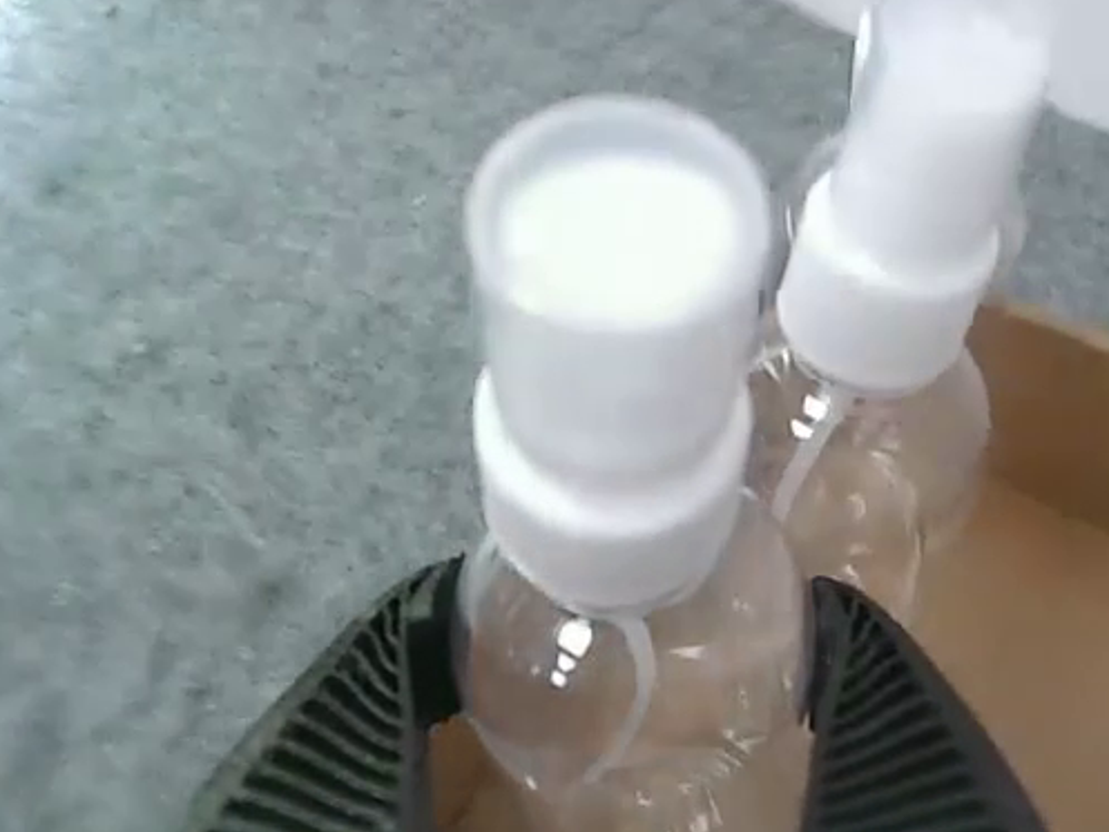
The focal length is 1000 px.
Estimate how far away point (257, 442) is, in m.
0.263
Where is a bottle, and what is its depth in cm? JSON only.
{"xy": [871, 402], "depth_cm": 15.0}
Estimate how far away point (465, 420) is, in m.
0.272
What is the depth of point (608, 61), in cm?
38.9
